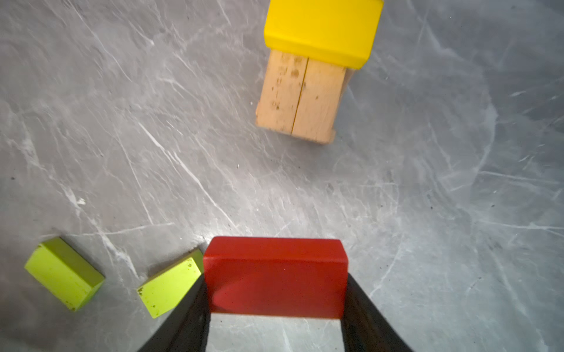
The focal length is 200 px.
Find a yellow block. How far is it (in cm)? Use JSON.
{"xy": [326, 31], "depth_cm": 10.7}
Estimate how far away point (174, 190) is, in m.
0.182
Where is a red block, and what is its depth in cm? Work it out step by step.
Pixel: (267, 276)
Opposite edges: (204, 275), (347, 279)
Apparent size = √((347 − 204)² + (279 − 275)²) = 143 px
Actual size ≈ 6.0 cm
Distance = focal length × actual size / apparent size = 200 × 6.0 / 143 = 8.4 cm
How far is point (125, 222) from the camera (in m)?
0.187
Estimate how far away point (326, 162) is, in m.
0.172
